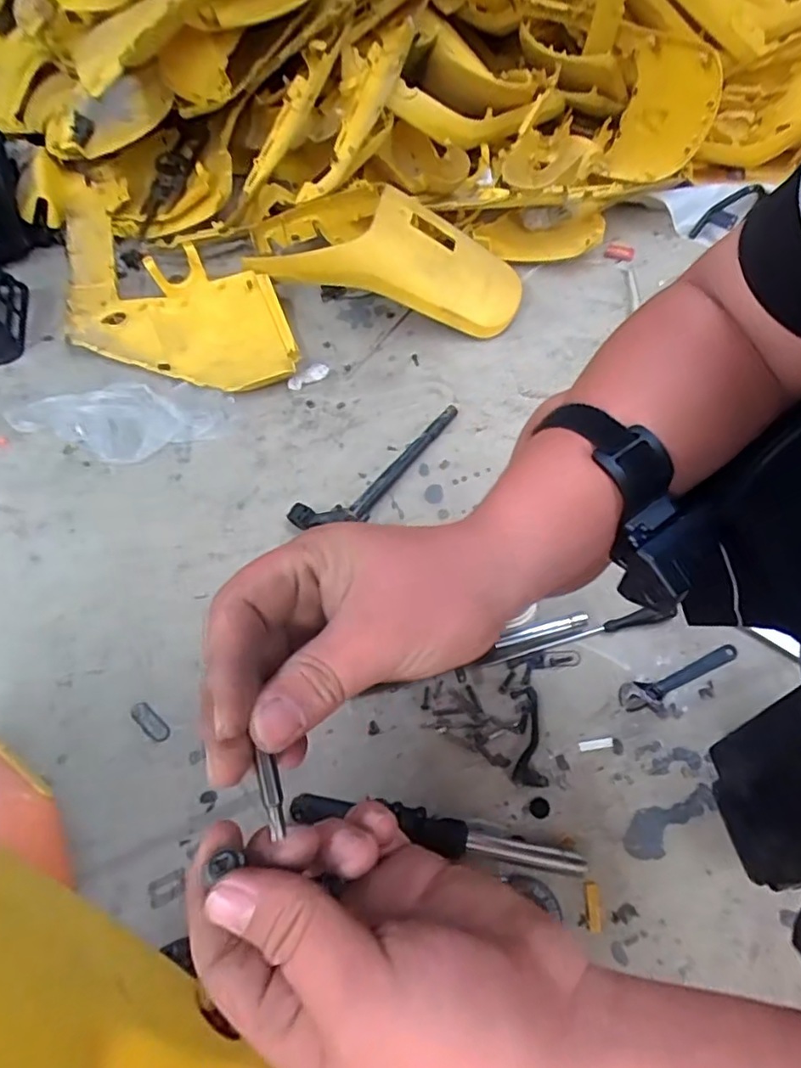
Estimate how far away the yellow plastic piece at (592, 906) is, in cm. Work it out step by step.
Endpoints: (592, 880), (594, 933)
Real size ≈ 6.3 cm
Size in pixels = √((594 − 592)² + (933 − 880)²) = 53 px
Focal length ≈ 600 px
Distance = focal length × real size / size in pixels = 600 × 6.3 / 53 = 71.3 cm
